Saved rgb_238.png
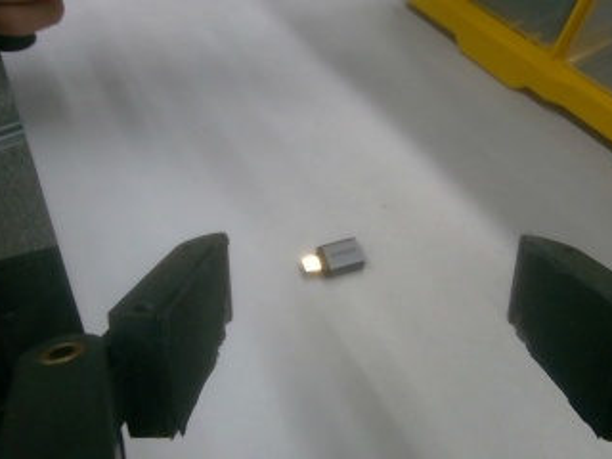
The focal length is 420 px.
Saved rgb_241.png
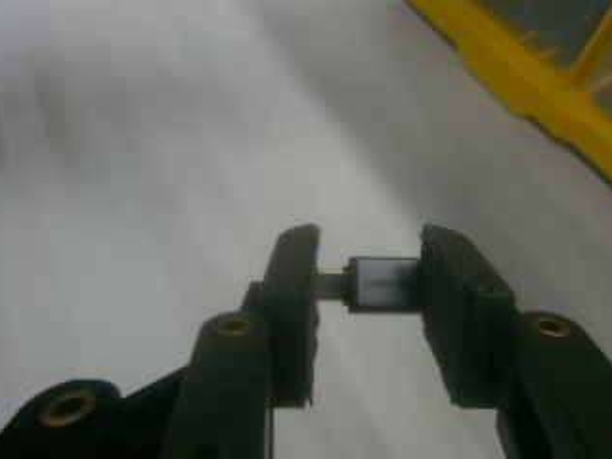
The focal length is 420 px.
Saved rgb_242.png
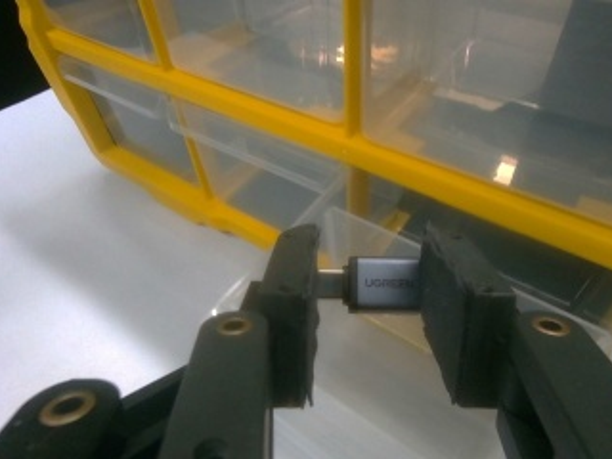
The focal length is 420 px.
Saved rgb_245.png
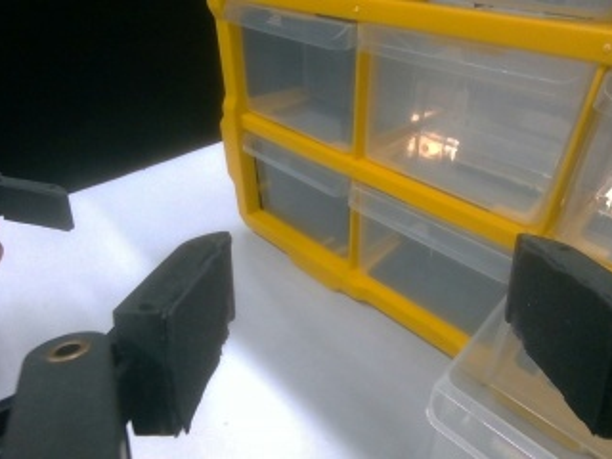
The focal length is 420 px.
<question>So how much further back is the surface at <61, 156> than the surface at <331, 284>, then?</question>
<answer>13.4 centimetres</answer>
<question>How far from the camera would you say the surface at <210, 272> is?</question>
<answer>8.3 centimetres</answer>
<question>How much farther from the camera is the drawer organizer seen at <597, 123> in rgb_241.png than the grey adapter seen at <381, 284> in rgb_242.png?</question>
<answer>9.8 centimetres</answer>
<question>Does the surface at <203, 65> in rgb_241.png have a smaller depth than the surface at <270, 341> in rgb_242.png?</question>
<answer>no</answer>
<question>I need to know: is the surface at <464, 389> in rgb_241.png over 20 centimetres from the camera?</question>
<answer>no</answer>
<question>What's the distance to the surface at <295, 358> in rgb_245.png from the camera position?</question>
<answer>29.1 centimetres</answer>
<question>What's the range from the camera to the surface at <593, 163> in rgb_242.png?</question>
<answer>12.4 centimetres</answer>
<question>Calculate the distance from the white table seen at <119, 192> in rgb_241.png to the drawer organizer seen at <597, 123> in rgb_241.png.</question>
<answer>22.8 centimetres</answer>
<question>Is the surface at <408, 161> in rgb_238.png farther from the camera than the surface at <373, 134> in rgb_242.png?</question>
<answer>yes</answer>
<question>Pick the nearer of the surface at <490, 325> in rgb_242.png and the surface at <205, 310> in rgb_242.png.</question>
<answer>the surface at <490, 325> in rgb_242.png</answer>
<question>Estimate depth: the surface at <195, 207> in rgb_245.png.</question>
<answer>44.5 centimetres</answer>
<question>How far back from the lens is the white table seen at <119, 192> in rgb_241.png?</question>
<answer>20.4 centimetres</answer>
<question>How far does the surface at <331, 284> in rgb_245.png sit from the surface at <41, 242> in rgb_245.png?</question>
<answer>28.1 centimetres</answer>
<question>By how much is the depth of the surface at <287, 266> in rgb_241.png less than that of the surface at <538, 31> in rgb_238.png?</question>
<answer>15.7 centimetres</answer>
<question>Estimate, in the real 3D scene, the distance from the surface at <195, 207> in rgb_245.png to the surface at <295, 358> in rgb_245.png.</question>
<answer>21.9 centimetres</answer>
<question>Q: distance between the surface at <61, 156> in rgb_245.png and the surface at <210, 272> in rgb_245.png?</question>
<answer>47.0 centimetres</answer>
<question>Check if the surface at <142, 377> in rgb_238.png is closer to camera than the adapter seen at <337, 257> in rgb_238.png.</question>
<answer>yes</answer>
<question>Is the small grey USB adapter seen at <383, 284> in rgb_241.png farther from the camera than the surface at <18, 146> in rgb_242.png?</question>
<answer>no</answer>
